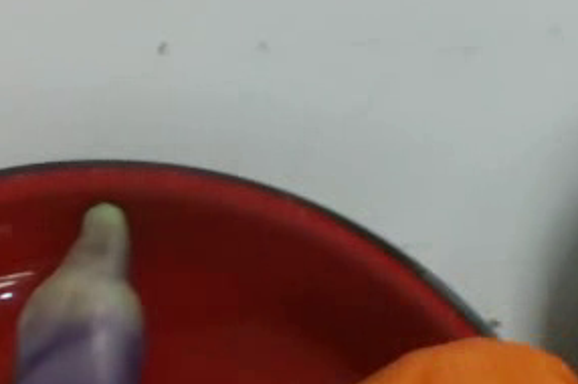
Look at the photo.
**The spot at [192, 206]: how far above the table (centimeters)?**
3.3 centimeters

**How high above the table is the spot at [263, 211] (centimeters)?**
3.5 centimeters

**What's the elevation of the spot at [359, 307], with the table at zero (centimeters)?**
2.6 centimeters

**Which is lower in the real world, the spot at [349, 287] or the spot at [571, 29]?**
The spot at [571, 29]

